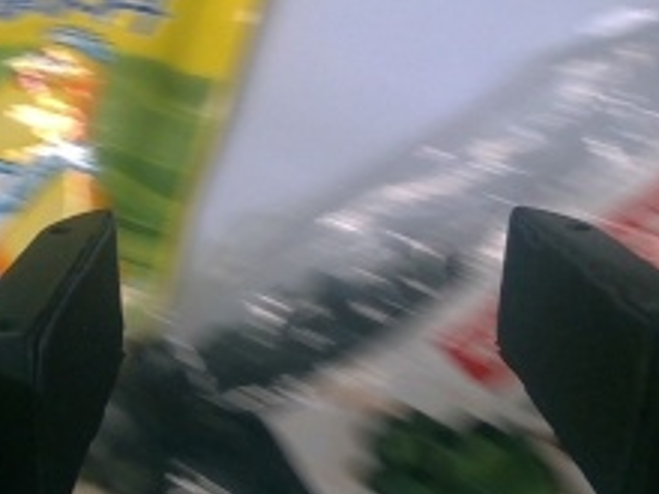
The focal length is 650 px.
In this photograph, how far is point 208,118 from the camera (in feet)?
0.538

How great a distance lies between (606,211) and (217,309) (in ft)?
0.268

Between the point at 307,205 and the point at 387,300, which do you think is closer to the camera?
the point at 387,300

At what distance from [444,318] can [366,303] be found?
1.5 centimetres

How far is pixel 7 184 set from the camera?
13.9 cm

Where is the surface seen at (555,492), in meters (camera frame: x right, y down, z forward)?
(0.035, 0.038, 0.109)

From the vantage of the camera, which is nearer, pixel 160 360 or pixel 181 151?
pixel 160 360

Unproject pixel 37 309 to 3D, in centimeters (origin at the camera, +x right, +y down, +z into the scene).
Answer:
(-3.2, 0.7, 6.7)

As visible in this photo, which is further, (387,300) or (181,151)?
(181,151)

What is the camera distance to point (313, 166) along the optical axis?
16.6 cm

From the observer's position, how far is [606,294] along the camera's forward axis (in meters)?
0.079

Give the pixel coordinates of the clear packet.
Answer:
(450,264)

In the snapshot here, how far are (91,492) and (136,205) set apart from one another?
65 mm

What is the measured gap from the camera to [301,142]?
168 mm

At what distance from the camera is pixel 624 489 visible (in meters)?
0.078

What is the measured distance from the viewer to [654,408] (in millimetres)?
73

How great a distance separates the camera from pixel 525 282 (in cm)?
9.6
